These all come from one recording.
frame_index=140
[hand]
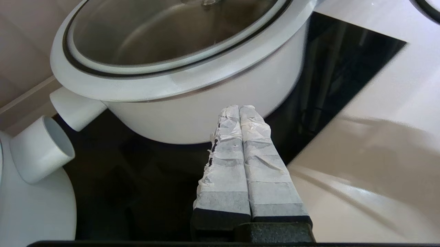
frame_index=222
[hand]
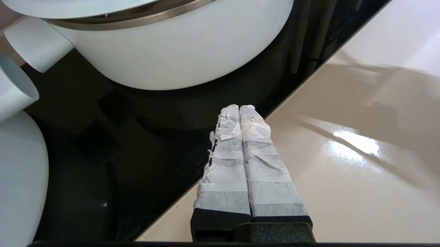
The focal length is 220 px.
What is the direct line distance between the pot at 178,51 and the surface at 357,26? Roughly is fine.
~9 inches

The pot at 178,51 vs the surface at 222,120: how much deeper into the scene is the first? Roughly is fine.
~4 inches

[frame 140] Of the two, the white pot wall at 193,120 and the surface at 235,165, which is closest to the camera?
the surface at 235,165

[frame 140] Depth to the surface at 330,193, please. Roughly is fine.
~9 inches

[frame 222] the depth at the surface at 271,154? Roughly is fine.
~4 inches

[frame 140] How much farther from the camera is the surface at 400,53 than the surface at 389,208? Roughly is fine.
~4 inches

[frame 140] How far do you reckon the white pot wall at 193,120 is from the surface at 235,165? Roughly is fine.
~7 inches

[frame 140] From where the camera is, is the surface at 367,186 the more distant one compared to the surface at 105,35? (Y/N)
N

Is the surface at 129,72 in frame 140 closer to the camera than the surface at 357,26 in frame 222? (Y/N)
Y

